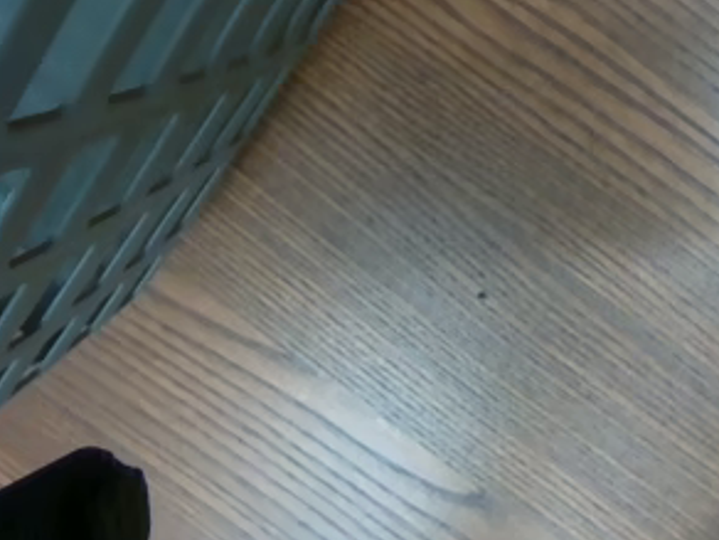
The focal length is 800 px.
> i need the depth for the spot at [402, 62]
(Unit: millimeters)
The spot at [402, 62] sits about 269 mm away.
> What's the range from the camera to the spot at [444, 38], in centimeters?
Roughly 26.1 cm.
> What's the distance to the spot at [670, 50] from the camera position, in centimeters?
23.8 cm from the camera.
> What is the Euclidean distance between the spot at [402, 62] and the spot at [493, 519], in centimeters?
I'd say 17.5 cm.
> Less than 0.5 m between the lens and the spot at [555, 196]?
yep
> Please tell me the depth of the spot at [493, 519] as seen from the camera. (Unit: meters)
Its depth is about 0.311 m.
